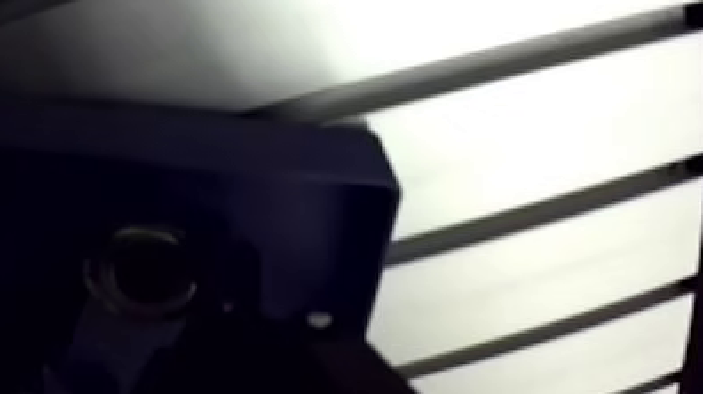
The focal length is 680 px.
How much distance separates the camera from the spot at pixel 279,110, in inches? 6.9 in
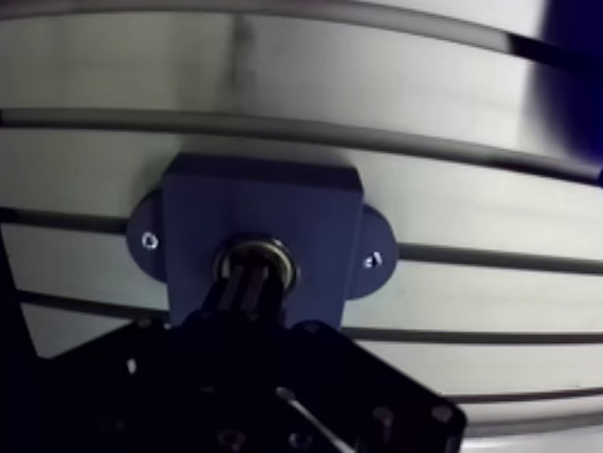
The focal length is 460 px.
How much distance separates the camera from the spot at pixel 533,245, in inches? 8.0 in
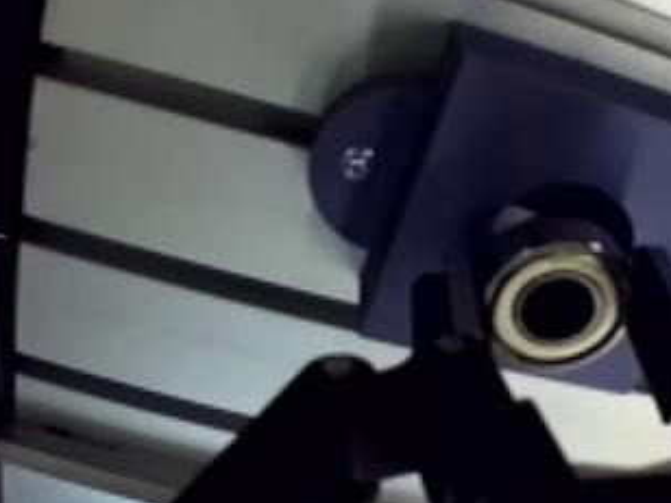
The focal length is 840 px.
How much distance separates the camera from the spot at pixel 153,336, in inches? 9.3 in
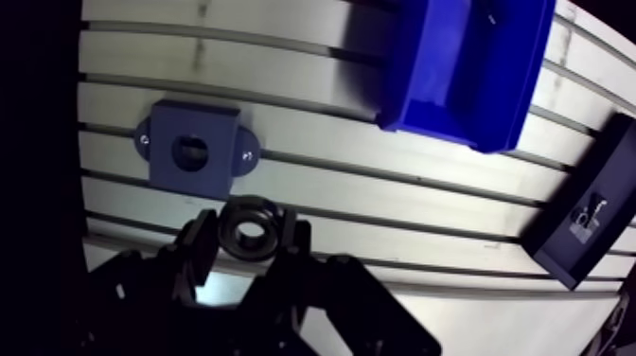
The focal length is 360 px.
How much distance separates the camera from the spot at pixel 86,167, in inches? 12.6 in
